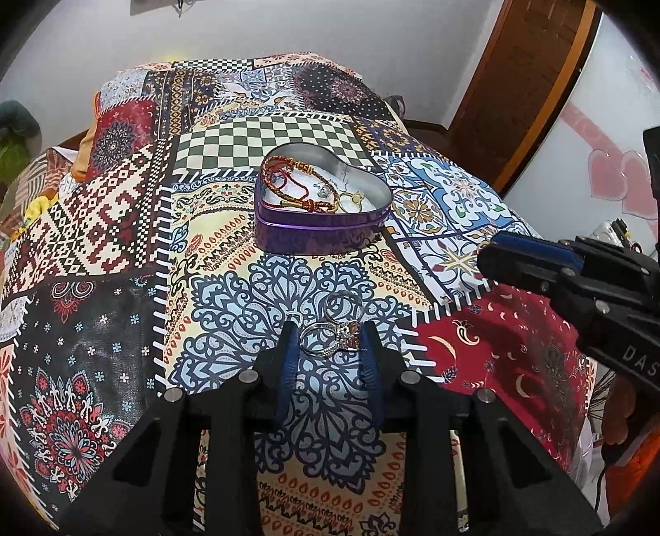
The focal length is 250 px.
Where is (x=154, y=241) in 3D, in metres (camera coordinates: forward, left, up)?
(0.154, 0.130, 0.018)

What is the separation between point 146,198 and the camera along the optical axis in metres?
0.167

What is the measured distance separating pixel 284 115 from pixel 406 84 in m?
1.721

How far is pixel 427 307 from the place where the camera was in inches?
5.95

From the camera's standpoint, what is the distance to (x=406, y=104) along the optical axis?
62.72 inches

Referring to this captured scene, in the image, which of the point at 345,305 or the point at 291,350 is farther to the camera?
the point at 345,305

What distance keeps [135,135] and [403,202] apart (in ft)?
1.657

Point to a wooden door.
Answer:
(524,83)

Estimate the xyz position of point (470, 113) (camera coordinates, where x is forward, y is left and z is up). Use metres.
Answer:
(1.531, -1.120, 1.222)

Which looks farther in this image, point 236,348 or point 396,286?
point 396,286

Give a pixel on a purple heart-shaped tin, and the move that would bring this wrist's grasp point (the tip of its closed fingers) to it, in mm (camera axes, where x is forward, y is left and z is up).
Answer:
[322, 229], offset (20, 5, 56)

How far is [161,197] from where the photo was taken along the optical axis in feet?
0.558

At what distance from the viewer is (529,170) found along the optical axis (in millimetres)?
844

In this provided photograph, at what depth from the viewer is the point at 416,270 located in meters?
0.178

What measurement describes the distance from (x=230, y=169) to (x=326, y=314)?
0.158 m

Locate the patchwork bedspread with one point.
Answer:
[103,248]

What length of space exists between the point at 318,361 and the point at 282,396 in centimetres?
4.3

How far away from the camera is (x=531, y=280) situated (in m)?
0.087

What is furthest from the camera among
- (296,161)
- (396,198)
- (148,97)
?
(148,97)

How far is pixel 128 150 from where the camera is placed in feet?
1.094
